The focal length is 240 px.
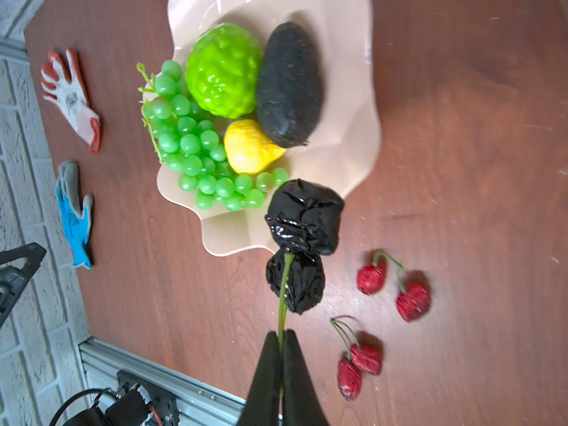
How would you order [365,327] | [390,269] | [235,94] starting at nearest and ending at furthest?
[235,94] → [390,269] → [365,327]

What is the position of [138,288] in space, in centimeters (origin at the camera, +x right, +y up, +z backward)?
(-28.6, -13.9, -47.0)

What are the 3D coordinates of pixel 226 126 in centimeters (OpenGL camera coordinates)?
(-6.1, 8.5, -24.9)

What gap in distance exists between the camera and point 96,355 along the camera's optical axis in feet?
2.06

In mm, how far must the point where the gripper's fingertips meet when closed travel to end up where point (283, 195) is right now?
57

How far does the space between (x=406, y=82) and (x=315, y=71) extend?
79 mm

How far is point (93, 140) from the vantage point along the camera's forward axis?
442 mm

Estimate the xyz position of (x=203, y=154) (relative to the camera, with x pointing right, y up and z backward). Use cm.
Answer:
(-8.3, 5.6, -24.3)

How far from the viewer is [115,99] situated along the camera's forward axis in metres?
0.41

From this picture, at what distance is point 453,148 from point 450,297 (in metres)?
0.12

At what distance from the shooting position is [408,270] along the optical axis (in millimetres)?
226

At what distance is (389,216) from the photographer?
8.89 inches

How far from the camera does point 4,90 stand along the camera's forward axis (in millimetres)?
574

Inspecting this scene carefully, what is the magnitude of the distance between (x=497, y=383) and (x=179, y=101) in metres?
0.37

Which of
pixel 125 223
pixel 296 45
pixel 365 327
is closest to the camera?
pixel 296 45

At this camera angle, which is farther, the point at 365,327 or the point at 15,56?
the point at 15,56

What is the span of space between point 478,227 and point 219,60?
24.8 cm

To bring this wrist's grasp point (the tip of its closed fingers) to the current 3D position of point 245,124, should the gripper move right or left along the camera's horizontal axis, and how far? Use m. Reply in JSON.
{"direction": "left", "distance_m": 0.036}

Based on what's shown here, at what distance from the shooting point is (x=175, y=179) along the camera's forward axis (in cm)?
27.8

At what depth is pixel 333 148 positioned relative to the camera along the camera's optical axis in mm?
212

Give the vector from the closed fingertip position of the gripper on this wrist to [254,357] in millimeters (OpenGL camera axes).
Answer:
(-41, -144, -248)

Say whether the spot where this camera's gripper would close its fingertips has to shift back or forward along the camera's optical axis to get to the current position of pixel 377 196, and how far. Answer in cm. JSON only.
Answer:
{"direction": "forward", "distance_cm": 13.3}

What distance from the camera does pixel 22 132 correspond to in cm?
59.7

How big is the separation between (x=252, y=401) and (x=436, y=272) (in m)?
0.21

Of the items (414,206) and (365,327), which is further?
(365,327)

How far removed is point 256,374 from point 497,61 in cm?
24.3

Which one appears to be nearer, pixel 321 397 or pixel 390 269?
pixel 390 269
